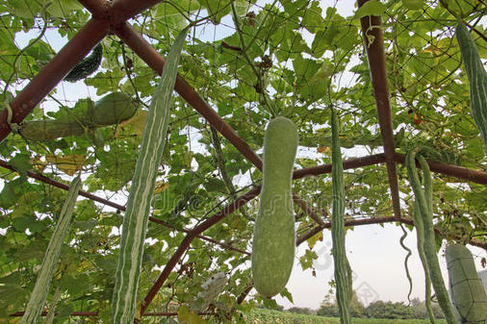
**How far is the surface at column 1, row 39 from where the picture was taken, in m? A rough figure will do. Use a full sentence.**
The range from the camera to the surface at column 1, row 39 is 1.4 m.

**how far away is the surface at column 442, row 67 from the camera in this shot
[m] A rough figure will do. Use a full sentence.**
Along the camera's viewing axis, the surface at column 442, row 67 is 1.5 m out.

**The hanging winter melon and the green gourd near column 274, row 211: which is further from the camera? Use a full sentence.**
Comparing how far the hanging winter melon and the green gourd near column 274, row 211 are from the camera, the farther is the hanging winter melon.

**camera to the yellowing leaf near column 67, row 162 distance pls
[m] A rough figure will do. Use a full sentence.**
Measured from the camera, the yellowing leaf near column 67, row 162 is 1.6 m away.

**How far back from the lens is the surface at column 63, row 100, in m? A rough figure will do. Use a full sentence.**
The camera sees the surface at column 63, row 100 at a depth of 1.4 m.

